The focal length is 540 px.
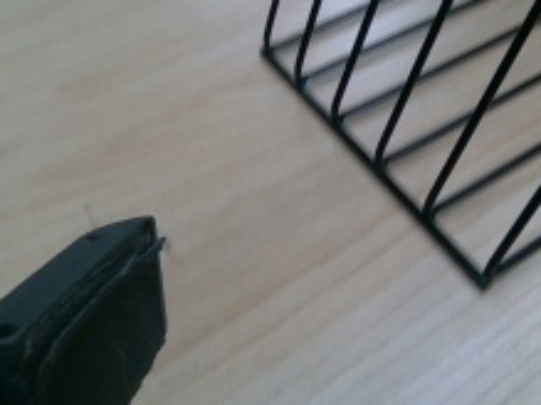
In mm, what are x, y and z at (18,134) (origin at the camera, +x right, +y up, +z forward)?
(-113, 31, 261)

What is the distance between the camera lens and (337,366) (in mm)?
169

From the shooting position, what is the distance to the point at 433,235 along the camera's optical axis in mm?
190

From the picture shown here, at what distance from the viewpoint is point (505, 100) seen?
227 mm

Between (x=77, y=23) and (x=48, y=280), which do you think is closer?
(x=48, y=280)

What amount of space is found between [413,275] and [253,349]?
6.0 cm

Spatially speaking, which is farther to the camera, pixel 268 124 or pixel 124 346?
pixel 268 124

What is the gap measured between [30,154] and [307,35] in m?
0.13

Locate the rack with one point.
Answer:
(507, 70)

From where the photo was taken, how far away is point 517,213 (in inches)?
7.51

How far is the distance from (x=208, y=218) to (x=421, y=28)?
0.15 m

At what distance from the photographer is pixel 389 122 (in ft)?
0.69

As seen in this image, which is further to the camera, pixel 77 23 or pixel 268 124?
pixel 77 23

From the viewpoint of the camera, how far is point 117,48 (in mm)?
292

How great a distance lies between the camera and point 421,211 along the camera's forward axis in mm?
196

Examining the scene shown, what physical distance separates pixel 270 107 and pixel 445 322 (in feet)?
0.41

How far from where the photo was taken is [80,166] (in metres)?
0.24

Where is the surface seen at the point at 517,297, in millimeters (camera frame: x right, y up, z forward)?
(83, -32, 171)
